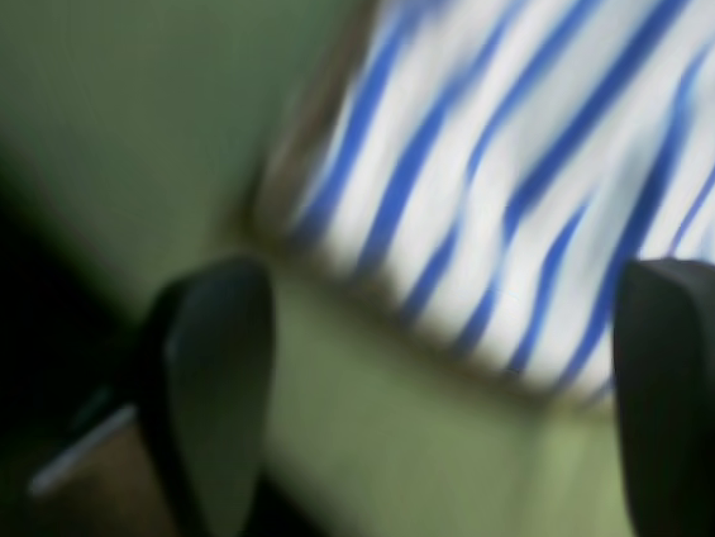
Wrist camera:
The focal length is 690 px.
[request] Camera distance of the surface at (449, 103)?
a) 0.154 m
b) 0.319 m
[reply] a) 0.154 m
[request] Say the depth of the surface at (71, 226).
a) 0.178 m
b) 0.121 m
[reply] b) 0.121 m
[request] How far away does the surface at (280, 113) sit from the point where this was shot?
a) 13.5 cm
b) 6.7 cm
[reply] a) 13.5 cm
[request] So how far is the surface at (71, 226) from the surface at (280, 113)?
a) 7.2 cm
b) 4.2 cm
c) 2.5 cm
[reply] b) 4.2 cm
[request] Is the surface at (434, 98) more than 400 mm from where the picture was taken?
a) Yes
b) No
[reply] b) No
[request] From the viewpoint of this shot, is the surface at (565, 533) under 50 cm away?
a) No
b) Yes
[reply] b) Yes
